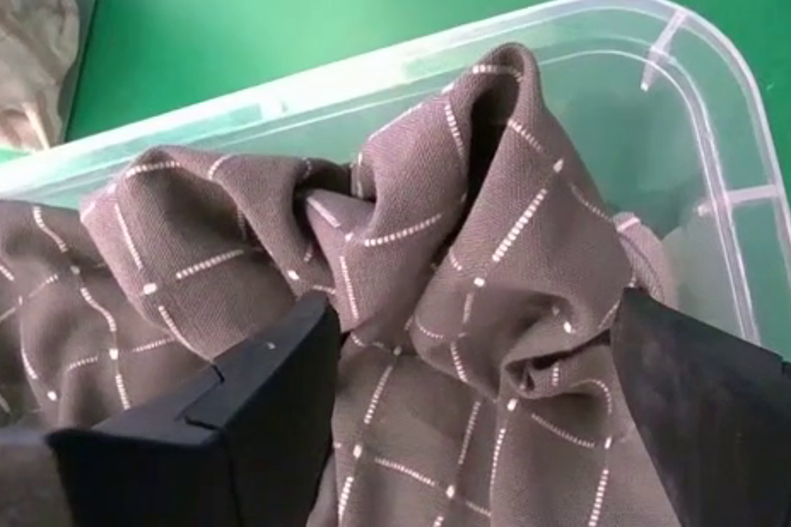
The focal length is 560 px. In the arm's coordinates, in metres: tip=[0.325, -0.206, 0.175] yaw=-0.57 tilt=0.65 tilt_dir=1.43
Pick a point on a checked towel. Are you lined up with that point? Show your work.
Checked towel: pixel (453, 236)
Where the gripper would land if lowered vertically: (507, 330)
Offset right in the picture: about -0.010 m
Offset up in the picture: about 0.022 m
Picture right, in the arm's axes = (cos(yaw), sin(yaw)) = (cos(-0.57), sin(-0.57)) = (0.842, -0.540)
Picture up, in the arm's axes = (-sin(yaw), cos(yaw)) = (0.540, 0.842)
Move = offset right * picture right + offset up * picture up = -0.010 * (0.842, -0.540) + 0.022 * (0.540, 0.842) = (0.003, 0.024) m
Goal = tip + move = (0.325, -0.206) + (0.003, 0.024) = (0.328, -0.182) m
Distance to move = sqrt(0.003^2 + 0.024^2) = 0.024 m
Lined up (within 0.02 m)? 0.024 >= 0.02, so no
